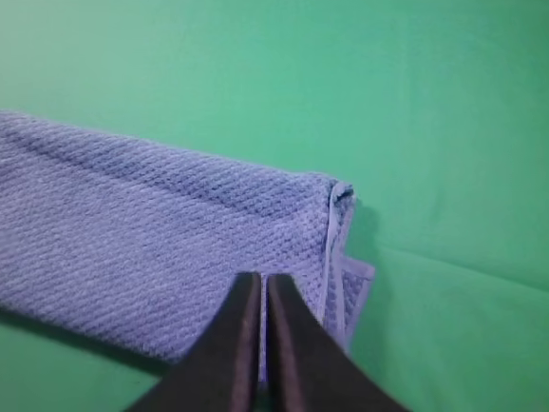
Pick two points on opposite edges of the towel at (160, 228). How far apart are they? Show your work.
Real size ≈ 18.9 cm
Edge pixels: (136, 350), (177, 149)
Apparent size = √((177 - 136)² + (350 - 149)²) = 205 px
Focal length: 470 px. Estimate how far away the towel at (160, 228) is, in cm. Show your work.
Distance from the camera = focal length · real size / apparent size = 470 · 18.9 / 205 = 43.3 cm
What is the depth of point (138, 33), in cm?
56.9
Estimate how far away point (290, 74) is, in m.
0.525
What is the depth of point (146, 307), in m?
0.418
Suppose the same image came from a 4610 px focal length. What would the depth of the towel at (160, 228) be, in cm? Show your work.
Distance from the camera = focal length · real size / apparent size = 4610 · 18.9 / 205 = 425.0 cm
